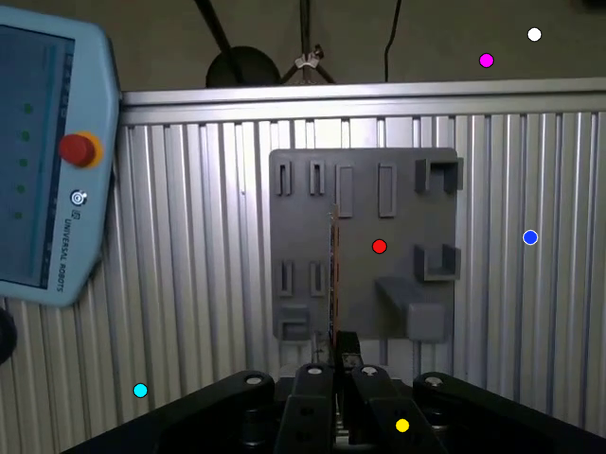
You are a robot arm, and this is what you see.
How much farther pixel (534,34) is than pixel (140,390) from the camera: 817 mm.
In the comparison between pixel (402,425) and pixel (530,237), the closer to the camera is pixel (402,425).
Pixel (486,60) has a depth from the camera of 1263 mm.
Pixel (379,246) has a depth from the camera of 417 mm.
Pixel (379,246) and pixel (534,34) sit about 1293 mm from each other.
